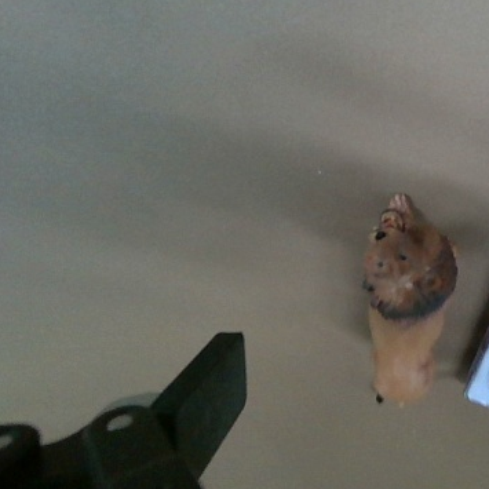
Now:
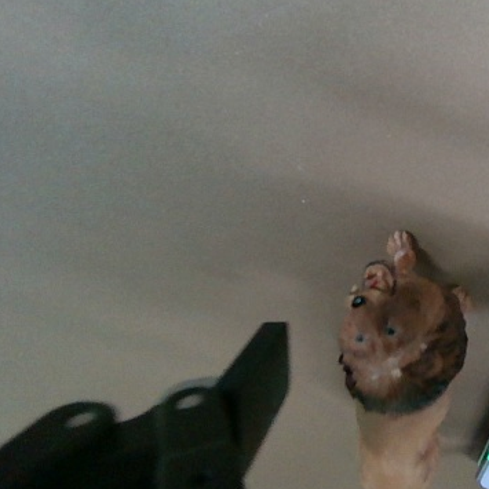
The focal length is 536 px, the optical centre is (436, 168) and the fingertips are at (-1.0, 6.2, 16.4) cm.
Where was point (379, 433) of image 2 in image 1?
[391, 344]
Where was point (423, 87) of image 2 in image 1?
[416, 78]
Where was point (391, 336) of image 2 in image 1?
[404, 261]
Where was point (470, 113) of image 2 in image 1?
[453, 98]
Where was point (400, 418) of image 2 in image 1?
[408, 328]
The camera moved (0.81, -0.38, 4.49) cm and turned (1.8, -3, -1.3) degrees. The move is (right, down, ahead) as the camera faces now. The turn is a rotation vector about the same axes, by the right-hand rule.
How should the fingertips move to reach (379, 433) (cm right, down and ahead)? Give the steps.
Match in image 1: (391, 344)
Lens distortion: small
Without the rotation = (391, 344) rotated by (-1.8, 3, 1.3) degrees = (415, 361)
Parallax in y = 361 - 433 = -72 px
Pixels from centre = 361 - 168 = 193 px
Depth = (focal length · move down - pixels from centre · move ahead) / parallax = (536 · (-0.38) - 193 · 4.49) / (-72) = (-203.68 - 866.57) / (-72) = -1070.25 / (-72) = 14.9 cm
Right of the camera = (x - centre x) · depth / focal length = (379 - 436) · 14.9 / 536 = -1.6 cm
Down from the camera = (y - centre y) · depth / focal length = (433 - 168) · 14.9 / 536 = 7.4 cm
From the fingertips = (right, down, depth) - fingertips = (-1.6, 7.4, 14.9) - (-1.0, 6.2, 16.4) = (-0.6, 1.2, -1.5) cm
Between the fingers? maybe
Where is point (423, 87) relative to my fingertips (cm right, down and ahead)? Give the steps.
Match in image 1: (416, 78)
Lens distortion: small
Without the rotation = (416, 78) rotated by (-1.8, 3, 1.3) degrees = (446, 95)
Parallax in x = 446 - 423 = 23 px
Pixels from centre = 446 - 436 = 10 px
Depth = (focal length · move right - pixels from centre · move ahead) / parallax = (536 · 0.81 - 10 · 4.49) / 23 = (434.16 - 44.9) / 23 = 389.26 / 23 = 16.9 cm
Right of the camera = (x - centre x) · depth / focal length = (423 - 436) · 16.9 / 536 = -0.4 cm
Down from the camera = (y - centre y) · depth / focal length = (87 - 168) · 16.9 / 536 = -2.6 cm
From the fingertips = (right, down, depth) - fingertips = (-0.4, -2.6, 16.9) - (-1.0, 6.2, 16.4) = (0.6, -8.8, 0.5) cm
Between the fingers? no
